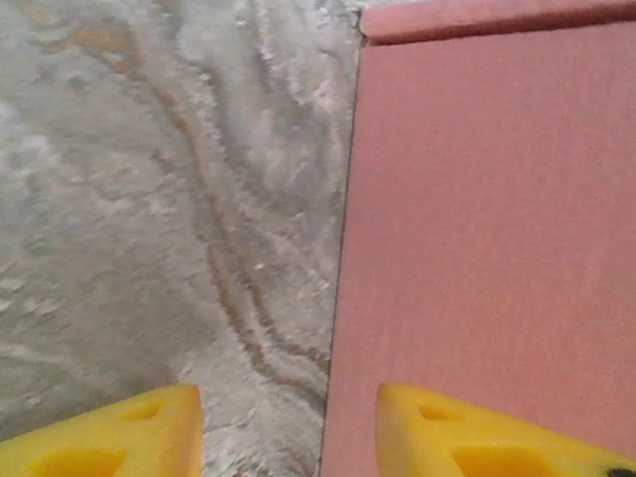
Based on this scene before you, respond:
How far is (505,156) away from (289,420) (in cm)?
7.1

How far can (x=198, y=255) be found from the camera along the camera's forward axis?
3.78 inches

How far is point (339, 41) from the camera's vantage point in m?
0.12

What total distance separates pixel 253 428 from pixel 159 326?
0.04m

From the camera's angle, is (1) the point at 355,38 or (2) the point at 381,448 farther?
(1) the point at 355,38

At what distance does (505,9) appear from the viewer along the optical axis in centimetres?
9.9

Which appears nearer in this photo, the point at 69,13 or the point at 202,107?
the point at 69,13

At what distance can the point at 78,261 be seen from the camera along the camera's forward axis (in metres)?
0.08

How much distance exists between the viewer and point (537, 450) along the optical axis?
2.82 inches

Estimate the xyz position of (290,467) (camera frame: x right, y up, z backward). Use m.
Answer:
(-0.006, -0.051, -0.128)

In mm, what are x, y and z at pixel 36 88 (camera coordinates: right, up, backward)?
(-36, 19, -69)

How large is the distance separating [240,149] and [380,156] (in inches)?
1.31

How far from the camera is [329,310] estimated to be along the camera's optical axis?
130 millimetres

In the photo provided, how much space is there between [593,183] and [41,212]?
8.3 cm

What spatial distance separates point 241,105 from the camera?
0.10 meters

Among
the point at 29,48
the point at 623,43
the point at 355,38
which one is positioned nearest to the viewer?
the point at 29,48

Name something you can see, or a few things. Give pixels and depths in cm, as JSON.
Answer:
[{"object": "flat pink panel", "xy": [532, 218], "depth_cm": 9.9}]

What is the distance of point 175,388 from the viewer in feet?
0.28
